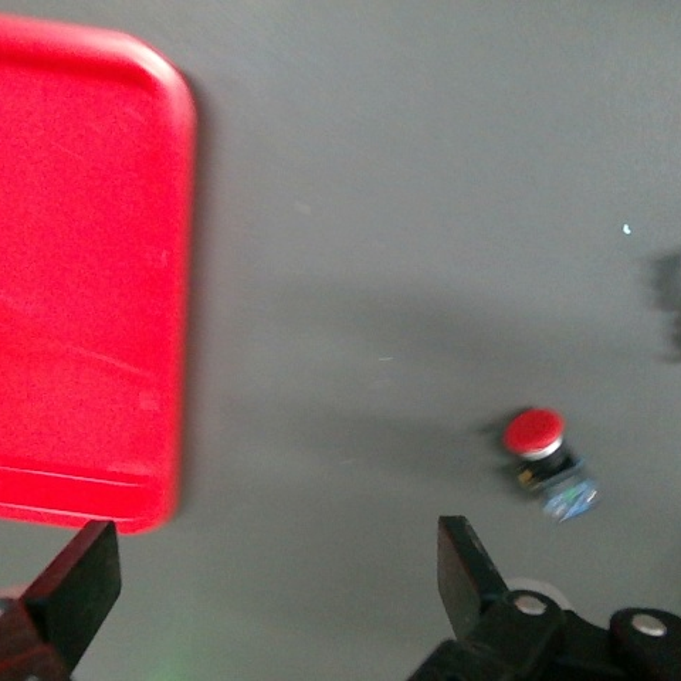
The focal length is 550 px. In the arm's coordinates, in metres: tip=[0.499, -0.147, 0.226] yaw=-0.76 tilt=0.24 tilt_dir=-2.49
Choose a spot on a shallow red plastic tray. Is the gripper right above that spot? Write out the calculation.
Shallow red plastic tray: at (24, 145)
Going straight down, the gripper lands at: (311, 331)
Error right in the picture ≈ -0.180 m
Error up in the picture ≈ 0.127 m
Picture right, in the arm's axes = (cos(yaw), sin(yaw)) = (cos(-0.76), sin(-0.76)) = (0.725, -0.689)
Picture up, in the arm's axes = (-sin(yaw), cos(yaw)) = (0.689, 0.725)
Move = error right · picture right + error up · picture up = -0.180 · (0.725, -0.689) + 0.127 · (0.689, 0.725) = (-0.043, 0.216) m
Goal = tip + move = (0.499, -0.147) + (-0.043, 0.216) = (0.456, 0.069) m
Length of the move = √((-0.043)² + 0.216²) = 0.220 m
Lined up (within 0.02 m)? 0.220 ≥ 0.02, so no
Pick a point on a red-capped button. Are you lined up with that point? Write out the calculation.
Red-capped button: at (535, 429)
Going straight down, the gripper lands at: (311, 331)
Error right in the picture ≈ 0.157 m
Error up in the picture ≈ -0.071 m
Picture right, in the arm's axes = (cos(yaw), sin(yaw)) = (cos(-0.76), sin(-0.76)) = (0.725, -0.689)
Picture up, in the arm's axes = (-sin(yaw), cos(yaw)) = (0.689, 0.725)
Move = error right · picture right + error up · picture up = 0.157 · (0.725, -0.689) + (-0.071) · (0.689, 0.725) = (0.065, -0.160) m
Goal = tip + move = (0.499, -0.147) + (0.065, -0.160) = (0.564, -0.307) m
Length of the move = √(0.065² + (-0.160)²) = 0.173 m
Lined up (within 0.02 m)? 0.173 ≥ 0.02, so no
